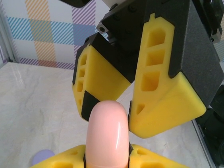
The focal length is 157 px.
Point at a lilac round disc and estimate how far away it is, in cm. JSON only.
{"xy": [41, 156], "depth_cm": 33.4}
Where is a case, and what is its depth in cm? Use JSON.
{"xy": [107, 146], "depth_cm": 6.3}
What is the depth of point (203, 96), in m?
0.079
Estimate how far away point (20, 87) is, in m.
0.535
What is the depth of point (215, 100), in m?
0.371
